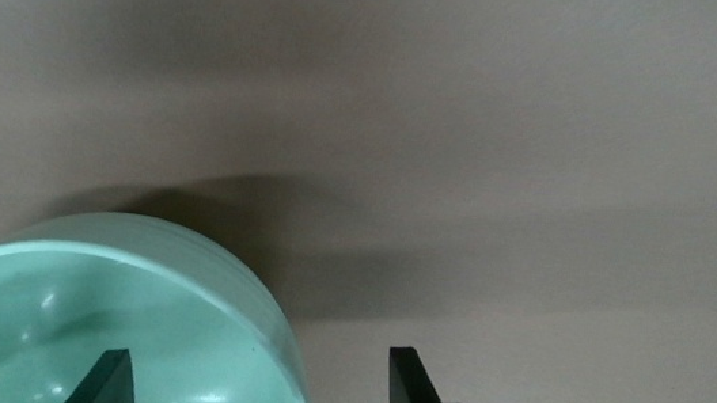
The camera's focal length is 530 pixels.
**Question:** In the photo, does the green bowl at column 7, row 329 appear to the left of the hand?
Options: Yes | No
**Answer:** Yes

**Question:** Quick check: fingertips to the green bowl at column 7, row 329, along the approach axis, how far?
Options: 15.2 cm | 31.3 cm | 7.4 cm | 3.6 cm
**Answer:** 3.6 cm

